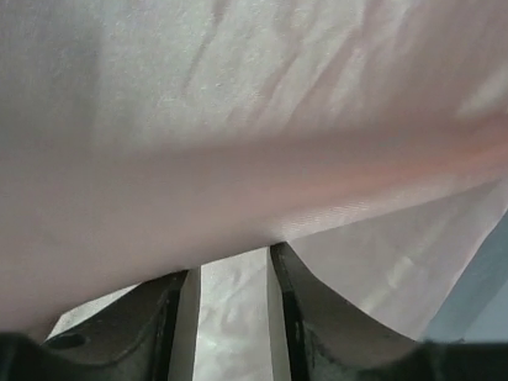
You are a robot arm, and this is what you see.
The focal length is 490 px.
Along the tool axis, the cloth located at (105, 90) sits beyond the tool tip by 1.1 centimeters.
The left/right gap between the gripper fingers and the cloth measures 3.0 centimeters left.
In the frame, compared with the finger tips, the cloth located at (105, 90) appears higher.
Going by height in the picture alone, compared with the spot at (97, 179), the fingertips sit lower.
